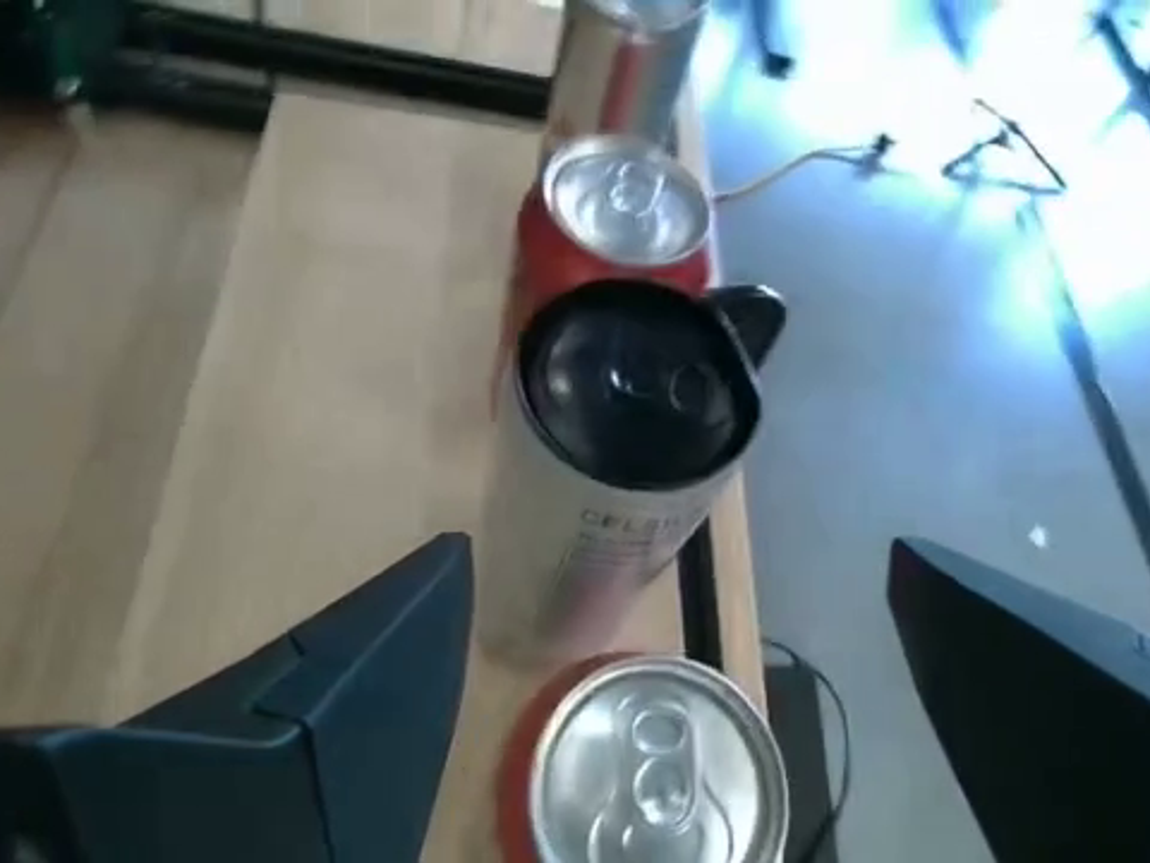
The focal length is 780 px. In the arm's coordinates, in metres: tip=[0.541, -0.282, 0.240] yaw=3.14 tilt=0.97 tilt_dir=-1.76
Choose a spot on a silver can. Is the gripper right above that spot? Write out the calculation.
Silver can: pixel (626, 37)
Where the gripper would land: (595, 695)
Offset right in the picture ≈ 0.003 m
Offset up in the picture ≈ 0.230 m
Picture right, in the arm's axes = (cos(yaw), sin(yaw)) = (cos(3.14), sin(3.14)) = (-1.000, 0.002)
Picture up, in the arm's axes = (-sin(yaw), cos(yaw)) = (-0.002, -1.000)
Move = offset right × picture right + offset up × picture up = 0.003 × (-1.000, 0.002) + 0.230 × (-0.002, -1.000) = (-0.003, -0.230) m
Goal = tip + move = (0.541, -0.282) + (-0.003, -0.230) = (0.538, -0.512) m
Length of the move = √((-0.003)² + (-0.230)²) = 0.230 m
Lined up (within 0.02 m)? 0.230 ≥ 0.02, so no
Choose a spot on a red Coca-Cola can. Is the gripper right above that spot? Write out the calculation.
Red Coca-Cola can: pixel (616, 214)
Where the gripper would land: (595, 695)
Offset right in the picture ≈ 0.002 m
Offset up in the picture ≈ 0.140 m
Picture right, in the arm's axes = (cos(yaw), sin(yaw)) = (cos(3.14), sin(3.14)) = (-1.000, 0.002)
Picture up, in the arm's axes = (-sin(yaw), cos(yaw)) = (-0.002, -1.000)
Move = offset right × picture right + offset up × picture up = 0.002 × (-1.000, 0.002) + 0.140 × (-0.002, -1.000) = (-0.002, -0.140) m
Goal = tip + move = (0.541, -0.282) + (-0.002, -0.140) = (0.539, -0.422) m
Length of the move = √((-0.002)² + (-0.140)²) = 0.140 m
Lined up (within 0.02 m)? 0.140 ≥ 0.02, so no
